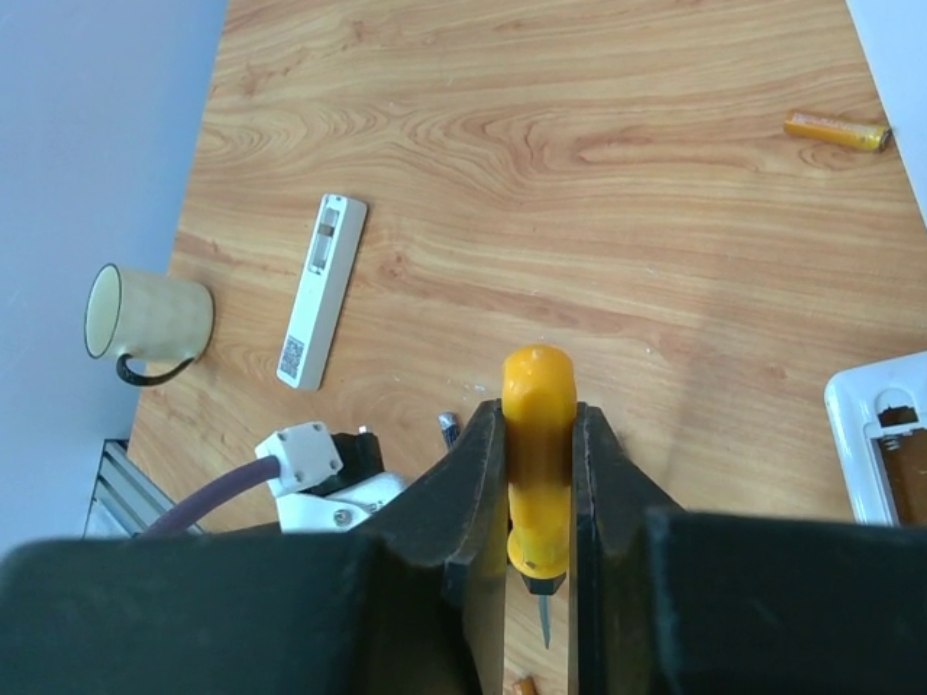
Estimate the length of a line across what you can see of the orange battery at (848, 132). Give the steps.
Real size ≈ 4.3 cm
Edge pixels: (784, 121), (888, 140)
Size in pixels = √((888 − 784)² + (140 − 121)²) = 106 px
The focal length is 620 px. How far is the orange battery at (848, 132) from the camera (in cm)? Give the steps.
Depth = focal length × real size / size in pixels = 620 × 4.3 / 106 = 25.2 cm
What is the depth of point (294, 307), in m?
0.483
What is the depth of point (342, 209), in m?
0.462
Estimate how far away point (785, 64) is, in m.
0.284
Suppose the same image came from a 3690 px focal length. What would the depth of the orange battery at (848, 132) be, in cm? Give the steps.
Depth = focal length × real size / size in pixels = 3690 × 4.3 / 106 = 149.7 cm
